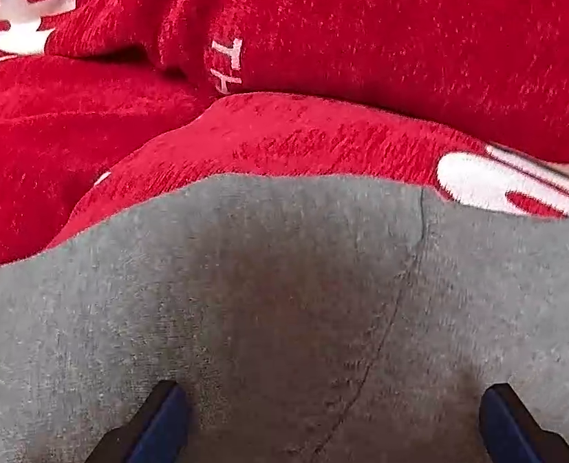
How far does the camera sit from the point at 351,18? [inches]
8.3 in.
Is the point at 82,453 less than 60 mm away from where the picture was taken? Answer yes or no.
No.
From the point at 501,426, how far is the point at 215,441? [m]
0.074 m.
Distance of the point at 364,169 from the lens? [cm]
20.6 cm.
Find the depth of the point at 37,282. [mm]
141 mm.
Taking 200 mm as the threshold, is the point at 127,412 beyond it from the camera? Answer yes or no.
No.
